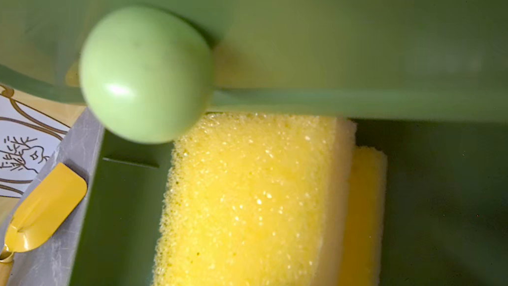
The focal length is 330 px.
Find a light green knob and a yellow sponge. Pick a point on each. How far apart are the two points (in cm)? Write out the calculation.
Light green knob: pixel (145, 73), depth ≈ 5.4 cm
Yellow sponge: pixel (244, 235), depth ≈ 10.8 cm
Gap across the image ≈ 4.2 cm
Depth gap = 10.8 - 5.4 = 5.4 cm
Distance = √(gap across the image² + depth gap²) = √(4.2² + 5.4²) = 6.8 cm
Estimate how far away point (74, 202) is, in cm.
34.6
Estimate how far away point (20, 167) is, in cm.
45.2
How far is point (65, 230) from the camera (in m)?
0.346
